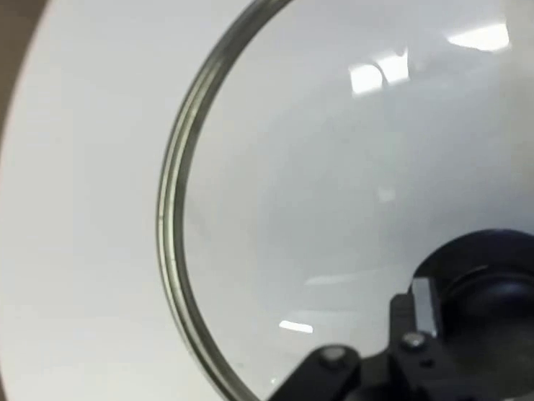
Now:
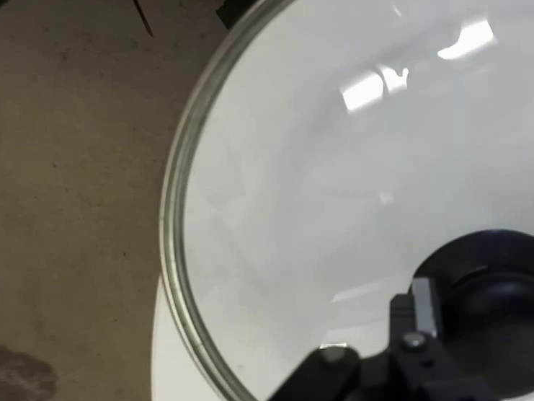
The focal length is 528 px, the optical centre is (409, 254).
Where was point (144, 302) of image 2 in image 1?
hidden
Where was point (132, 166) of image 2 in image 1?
hidden
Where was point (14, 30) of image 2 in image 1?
out of view
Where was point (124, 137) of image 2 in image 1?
hidden
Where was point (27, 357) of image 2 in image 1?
out of view
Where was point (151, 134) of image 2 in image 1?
hidden
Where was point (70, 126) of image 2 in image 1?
out of view
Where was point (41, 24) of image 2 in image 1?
out of view
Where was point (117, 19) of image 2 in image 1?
out of view
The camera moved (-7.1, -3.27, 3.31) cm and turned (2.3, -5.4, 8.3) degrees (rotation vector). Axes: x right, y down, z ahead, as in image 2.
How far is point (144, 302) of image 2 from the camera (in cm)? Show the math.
Same point in image 1: hidden, so can't triangulate
Estimated depth ≈ 120.6 cm
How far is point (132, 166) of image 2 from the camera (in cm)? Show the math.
Same point in image 1: hidden, so can't triangulate
Estimated depth ≈ 110.3 cm
